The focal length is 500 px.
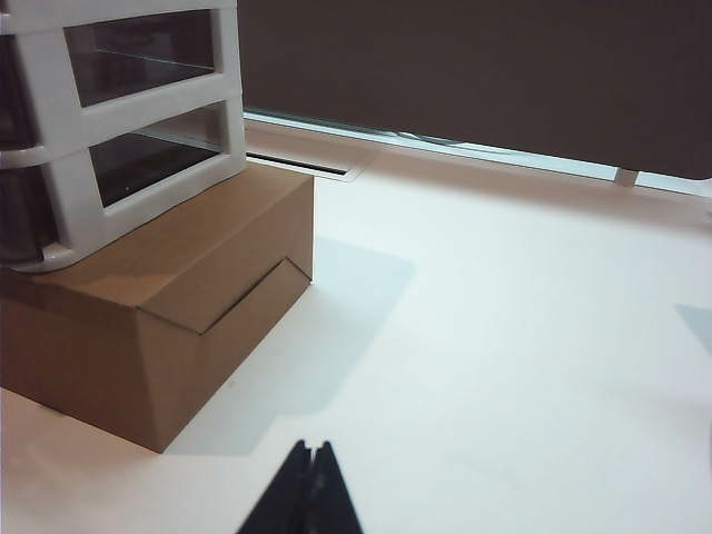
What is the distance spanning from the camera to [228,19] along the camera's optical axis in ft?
0.95

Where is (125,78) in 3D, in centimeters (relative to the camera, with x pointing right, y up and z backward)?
(-11.4, 9.0, -24.5)

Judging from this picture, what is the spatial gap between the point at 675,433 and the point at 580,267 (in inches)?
6.99

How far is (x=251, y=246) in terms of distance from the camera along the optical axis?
0.945 ft

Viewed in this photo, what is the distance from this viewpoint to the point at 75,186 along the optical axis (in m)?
0.22

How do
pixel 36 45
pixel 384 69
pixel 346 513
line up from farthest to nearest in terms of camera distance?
pixel 384 69
pixel 36 45
pixel 346 513

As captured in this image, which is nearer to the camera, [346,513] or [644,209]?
[346,513]

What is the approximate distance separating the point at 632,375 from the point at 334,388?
193 millimetres

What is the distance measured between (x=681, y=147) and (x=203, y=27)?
0.52m

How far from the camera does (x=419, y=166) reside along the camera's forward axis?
0.62 m

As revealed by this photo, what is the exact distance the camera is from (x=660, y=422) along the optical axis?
0.966 ft

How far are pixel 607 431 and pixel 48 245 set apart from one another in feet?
0.99

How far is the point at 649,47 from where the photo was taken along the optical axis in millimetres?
518

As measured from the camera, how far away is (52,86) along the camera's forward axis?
0.20 m

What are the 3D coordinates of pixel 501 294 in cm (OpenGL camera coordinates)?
(10.9, -2.3, -39.6)

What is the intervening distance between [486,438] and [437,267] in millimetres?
175

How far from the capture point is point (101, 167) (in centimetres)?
25.4

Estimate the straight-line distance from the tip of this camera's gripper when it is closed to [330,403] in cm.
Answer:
20.0

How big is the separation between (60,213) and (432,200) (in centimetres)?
38.1

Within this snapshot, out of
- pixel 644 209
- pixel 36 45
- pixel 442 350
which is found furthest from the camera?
pixel 644 209

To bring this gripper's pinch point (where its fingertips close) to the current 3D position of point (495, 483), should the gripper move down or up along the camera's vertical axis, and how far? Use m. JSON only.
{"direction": "down", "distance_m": 0.071}

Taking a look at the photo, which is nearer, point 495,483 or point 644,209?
point 495,483

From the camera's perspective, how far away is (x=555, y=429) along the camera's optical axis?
0.934ft

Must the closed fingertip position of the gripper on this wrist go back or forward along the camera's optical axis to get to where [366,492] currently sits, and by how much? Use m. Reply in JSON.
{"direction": "forward", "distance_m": 0.149}

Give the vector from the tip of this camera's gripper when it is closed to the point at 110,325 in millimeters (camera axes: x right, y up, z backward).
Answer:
(-100, 11, -124)

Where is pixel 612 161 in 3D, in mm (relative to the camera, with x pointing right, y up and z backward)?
(289, 120, -589)

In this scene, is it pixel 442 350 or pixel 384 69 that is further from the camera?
pixel 384 69
